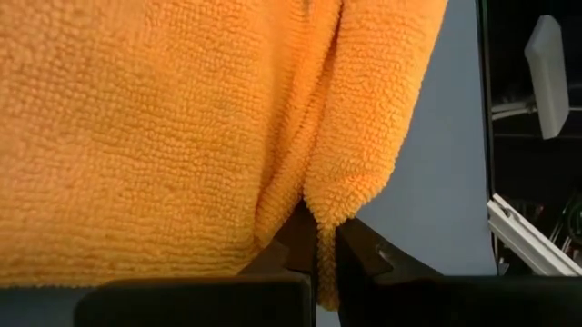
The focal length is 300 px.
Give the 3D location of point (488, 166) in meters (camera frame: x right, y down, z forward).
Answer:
(0.170, 0.000, 0.255)

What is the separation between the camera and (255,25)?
0.10 meters

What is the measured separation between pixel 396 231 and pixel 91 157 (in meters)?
0.16

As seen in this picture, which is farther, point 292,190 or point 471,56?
point 471,56

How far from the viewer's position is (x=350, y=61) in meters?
0.10

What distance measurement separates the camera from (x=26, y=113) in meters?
0.07

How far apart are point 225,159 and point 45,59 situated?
5.4 cm

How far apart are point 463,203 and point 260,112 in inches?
7.78

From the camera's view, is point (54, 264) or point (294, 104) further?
point (294, 104)

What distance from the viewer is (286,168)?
109 mm

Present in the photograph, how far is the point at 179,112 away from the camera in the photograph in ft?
0.30

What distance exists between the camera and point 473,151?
0.760ft

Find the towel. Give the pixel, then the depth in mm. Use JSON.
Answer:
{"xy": [182, 127], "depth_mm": 92}

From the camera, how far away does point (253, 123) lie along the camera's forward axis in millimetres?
105

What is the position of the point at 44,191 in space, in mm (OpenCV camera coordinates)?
(-64, 6, 74)

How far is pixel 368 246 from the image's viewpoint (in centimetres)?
7.0
